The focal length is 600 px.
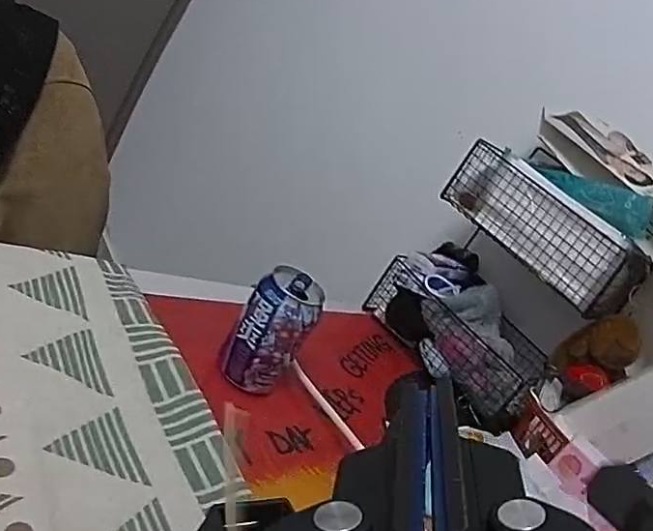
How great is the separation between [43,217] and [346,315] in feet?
1.342

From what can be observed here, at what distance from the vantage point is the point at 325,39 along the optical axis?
1207 mm

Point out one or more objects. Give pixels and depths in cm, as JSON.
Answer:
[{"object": "drink can", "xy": [272, 332], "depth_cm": 51.7}]

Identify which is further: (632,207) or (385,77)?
(385,77)

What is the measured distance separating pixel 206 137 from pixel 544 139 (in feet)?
3.145

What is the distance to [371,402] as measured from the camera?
65.4 centimetres

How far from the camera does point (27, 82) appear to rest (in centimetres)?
54.3

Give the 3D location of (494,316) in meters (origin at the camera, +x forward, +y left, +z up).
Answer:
(0.752, -0.217, -0.067)

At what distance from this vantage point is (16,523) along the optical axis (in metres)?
0.300

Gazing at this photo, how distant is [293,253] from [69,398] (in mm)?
812

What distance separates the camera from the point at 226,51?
1462 millimetres

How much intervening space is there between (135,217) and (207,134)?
39.0 centimetres

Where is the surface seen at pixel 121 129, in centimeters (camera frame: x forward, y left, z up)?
(183.0, 68.1, 43.4)

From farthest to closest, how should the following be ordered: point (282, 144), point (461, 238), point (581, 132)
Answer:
point (282, 144), point (461, 238), point (581, 132)

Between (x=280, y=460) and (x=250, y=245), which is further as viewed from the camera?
(x=250, y=245)

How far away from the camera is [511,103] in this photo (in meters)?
0.888

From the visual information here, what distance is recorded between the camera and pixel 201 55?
5.082 ft

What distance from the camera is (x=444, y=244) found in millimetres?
887
